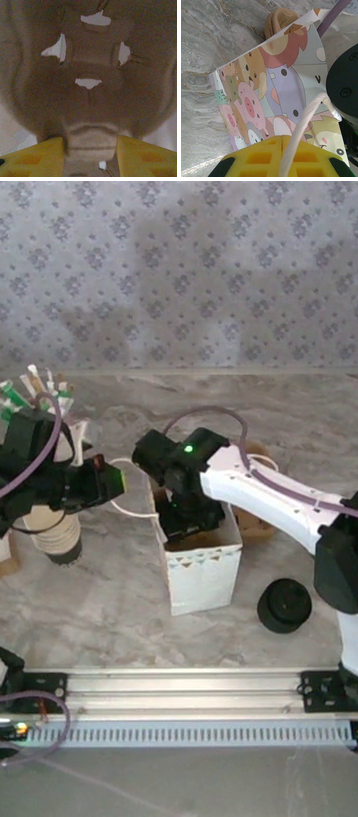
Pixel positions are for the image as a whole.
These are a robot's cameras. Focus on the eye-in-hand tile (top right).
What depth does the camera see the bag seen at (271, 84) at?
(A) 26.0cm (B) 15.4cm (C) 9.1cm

(B)

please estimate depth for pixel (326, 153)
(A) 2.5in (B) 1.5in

(A)

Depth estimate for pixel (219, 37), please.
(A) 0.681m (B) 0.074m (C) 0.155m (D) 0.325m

(D)

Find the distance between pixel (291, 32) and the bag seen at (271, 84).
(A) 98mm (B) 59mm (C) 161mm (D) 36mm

(B)

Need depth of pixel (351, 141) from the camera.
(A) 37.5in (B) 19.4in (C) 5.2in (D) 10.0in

(C)

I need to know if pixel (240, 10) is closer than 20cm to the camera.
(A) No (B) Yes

(A)

